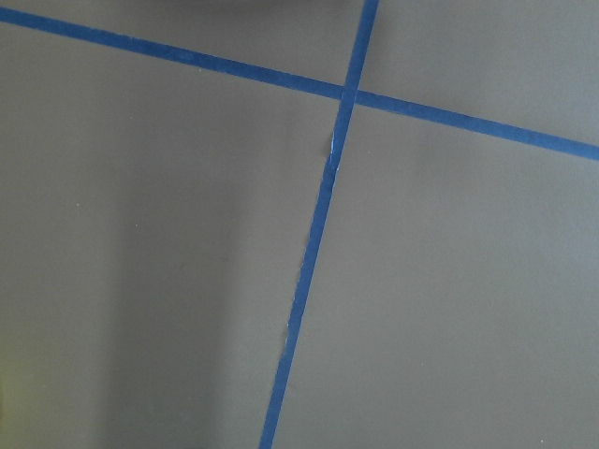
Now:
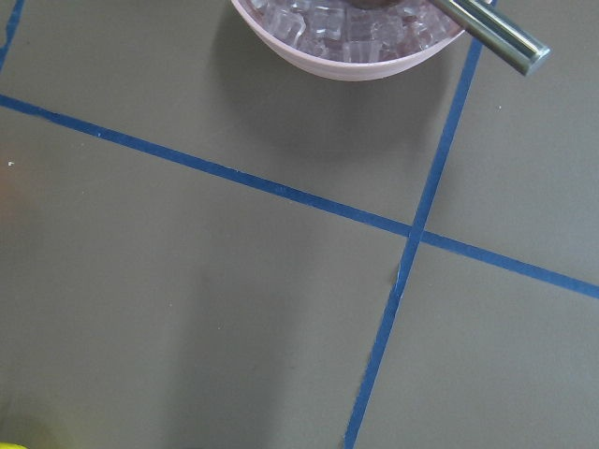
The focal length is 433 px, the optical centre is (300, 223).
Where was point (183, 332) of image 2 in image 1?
[97, 233]
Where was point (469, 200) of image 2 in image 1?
[408, 49]
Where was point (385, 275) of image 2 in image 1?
[317, 147]
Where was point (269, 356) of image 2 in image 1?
[196, 250]
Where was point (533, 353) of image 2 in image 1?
[484, 217]
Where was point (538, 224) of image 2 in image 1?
[488, 70]
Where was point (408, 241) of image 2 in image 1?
[341, 104]
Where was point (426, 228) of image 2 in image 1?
[360, 87]
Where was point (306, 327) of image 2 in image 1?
[234, 214]
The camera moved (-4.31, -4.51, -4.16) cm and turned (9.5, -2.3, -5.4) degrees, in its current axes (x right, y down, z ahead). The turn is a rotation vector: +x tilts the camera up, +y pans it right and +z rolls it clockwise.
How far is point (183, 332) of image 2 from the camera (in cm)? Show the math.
Same point in image 1: (97, 233)
Lens distortion: small
Corrected for the turn = (97, 233) rotated by (-9.5, 2.3, 5.4) degrees = (112, 286)
Shift in x = 112 - 183 = -71 px
Pixels from centre = 112 - 300 = -188 px
Depth = (focal length · move right - pixels from centre · move ahead) / shift = (433 · (-4.31) - (-188) · (-4.16)) / (-71) = (-1866.23 - 782.08) / (-71) = -2648.31 / (-71) = 37.3 cm
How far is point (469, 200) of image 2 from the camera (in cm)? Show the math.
Same point in image 1: (408, 49)
Lens distortion: small
Corrected for the turn = (408, 49) rotated by (-9.5, 2.3, 5.4) degrees = (433, 137)
Shift in y = 137 - 200 = -63 px
Pixels from centre = 137 - 223 = -86 px
Depth = (focal length · move down - pixels from centre · move ahead) / shift = (433 · (-4.51) - (-86) · (-4.16)) / (-63) = (-1952.83 - 357.76) / (-63) = -2310.59 / (-63) = 36.7 cm
